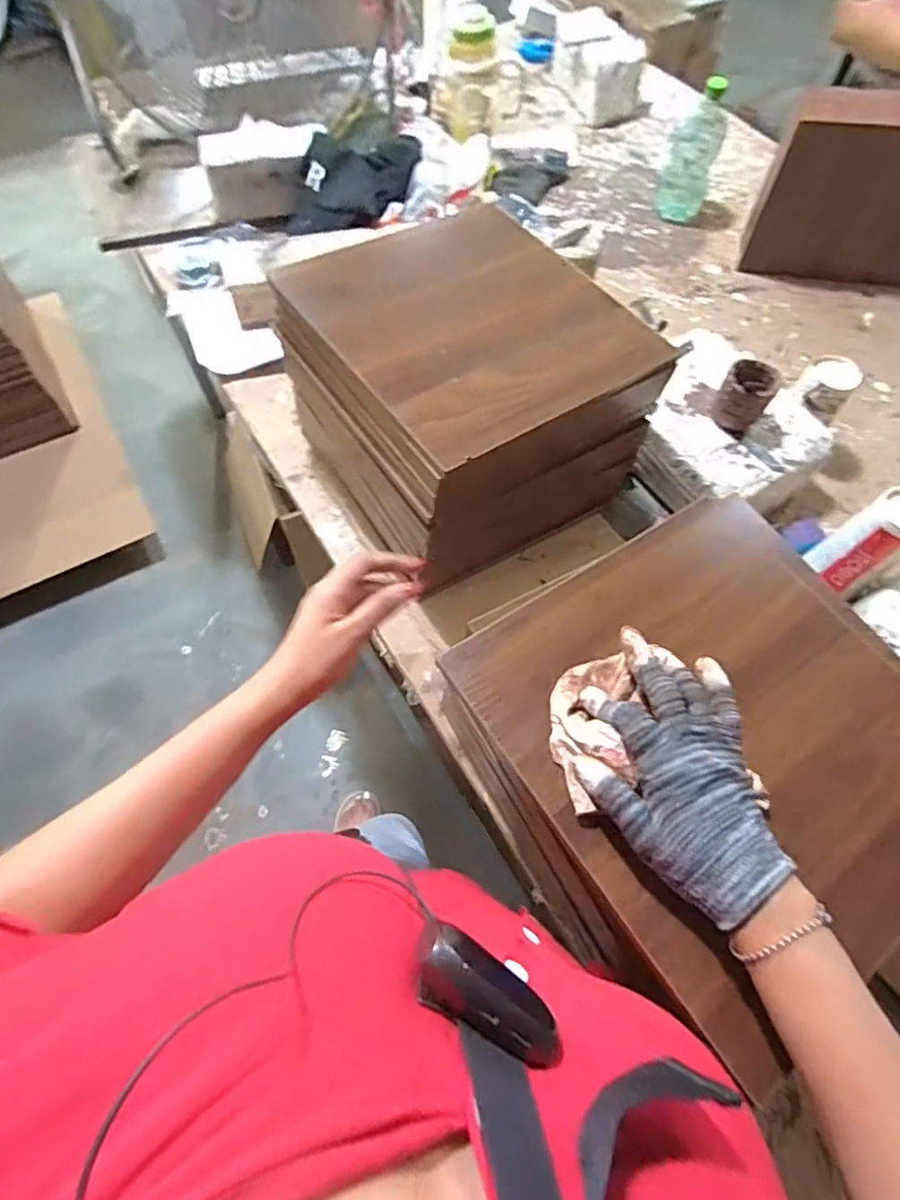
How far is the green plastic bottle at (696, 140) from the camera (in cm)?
102.4
